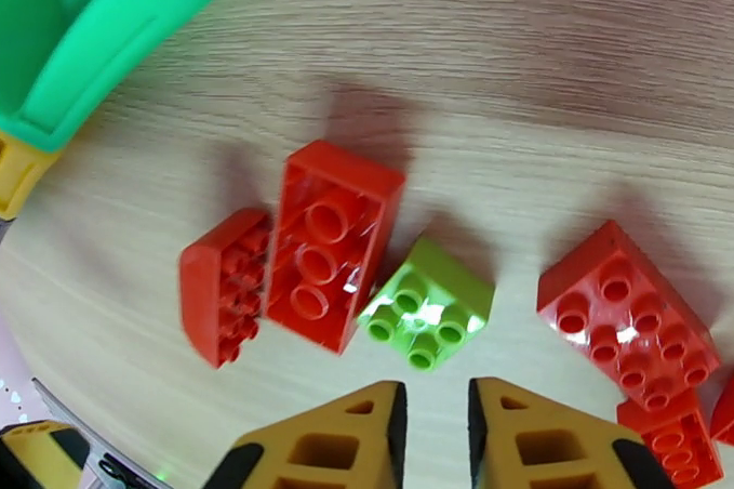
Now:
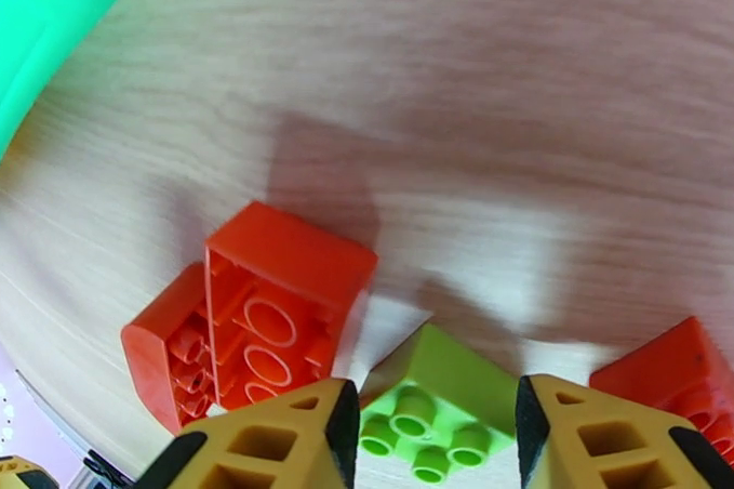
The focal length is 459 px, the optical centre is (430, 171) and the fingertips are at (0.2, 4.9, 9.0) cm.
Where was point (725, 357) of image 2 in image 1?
[651, 261]
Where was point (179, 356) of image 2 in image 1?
[229, 271]
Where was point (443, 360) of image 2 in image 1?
[434, 257]
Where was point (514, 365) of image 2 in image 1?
[483, 266]
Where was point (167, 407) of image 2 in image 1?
[208, 331]
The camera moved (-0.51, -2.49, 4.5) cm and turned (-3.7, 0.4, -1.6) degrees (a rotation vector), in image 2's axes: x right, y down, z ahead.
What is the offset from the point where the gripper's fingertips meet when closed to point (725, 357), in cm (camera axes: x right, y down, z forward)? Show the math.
In image 1: (651, 261)
Lens distortion: too large to triangulate
Depth by eye ~ 8.9 cm
Right of the camera ~ 7.5 cm
Down from the camera ~ 4.7 cm
From the fingertips = (right, down, depth) - fingertips = (7.5, 4.7, 8.9) - (0.2, 4.9, 9.0) = (7.3, -0.2, -0.1) cm
Would closing now pinch that exact spot? no
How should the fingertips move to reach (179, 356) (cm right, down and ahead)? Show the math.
In image 1: (229, 271)
Lens distortion: too large to triangulate
Depth by eye ~ 9.5 cm
Right of the camera ~ -6.4 cm
Down from the camera ~ 4.7 cm
From the fingertips = (right, down, depth) - fingertips = (-6.4, 4.7, 9.5) - (0.2, 4.9, 9.0) = (-6.6, -0.2, 0.5) cm
Would closing now pinch that exact spot? no
